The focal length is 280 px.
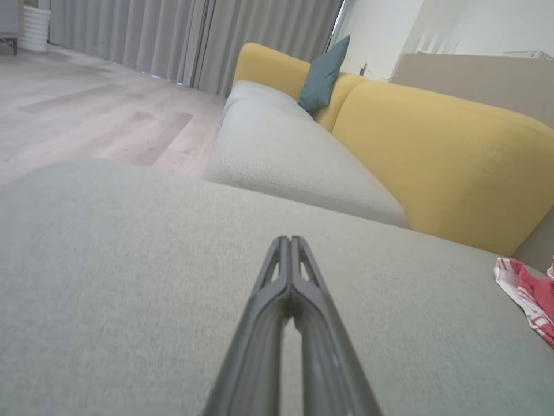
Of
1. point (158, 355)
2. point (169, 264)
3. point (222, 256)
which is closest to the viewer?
point (158, 355)

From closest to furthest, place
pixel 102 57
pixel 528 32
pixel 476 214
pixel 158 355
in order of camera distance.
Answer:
1. pixel 158 355
2. pixel 476 214
3. pixel 528 32
4. pixel 102 57

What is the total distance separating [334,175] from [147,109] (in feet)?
5.899

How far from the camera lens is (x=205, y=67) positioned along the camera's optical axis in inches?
136.03

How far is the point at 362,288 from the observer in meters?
0.325

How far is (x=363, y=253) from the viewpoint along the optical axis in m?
0.397

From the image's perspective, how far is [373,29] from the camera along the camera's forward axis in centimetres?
226.5

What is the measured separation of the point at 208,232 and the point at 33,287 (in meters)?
0.166

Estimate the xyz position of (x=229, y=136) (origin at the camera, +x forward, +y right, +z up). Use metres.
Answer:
(0.883, -0.144, 0.218)

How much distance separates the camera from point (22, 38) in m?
2.449

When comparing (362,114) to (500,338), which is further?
(362,114)

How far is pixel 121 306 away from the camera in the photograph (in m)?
0.223

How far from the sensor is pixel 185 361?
0.200 meters

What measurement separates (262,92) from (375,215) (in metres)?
1.568

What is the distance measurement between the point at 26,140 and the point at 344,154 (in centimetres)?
128.1

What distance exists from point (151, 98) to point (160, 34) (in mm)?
1364

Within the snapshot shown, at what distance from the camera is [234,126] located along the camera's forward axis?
99.7 cm

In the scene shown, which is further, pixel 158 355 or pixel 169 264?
pixel 169 264

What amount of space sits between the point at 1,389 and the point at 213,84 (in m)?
3.816

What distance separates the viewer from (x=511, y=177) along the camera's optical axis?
661mm

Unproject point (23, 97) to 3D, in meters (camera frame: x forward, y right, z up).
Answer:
(1.552, -1.380, 0.604)

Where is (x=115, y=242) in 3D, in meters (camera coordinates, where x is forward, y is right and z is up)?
(0.282, -0.160, -0.034)

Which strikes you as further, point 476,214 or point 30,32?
point 30,32
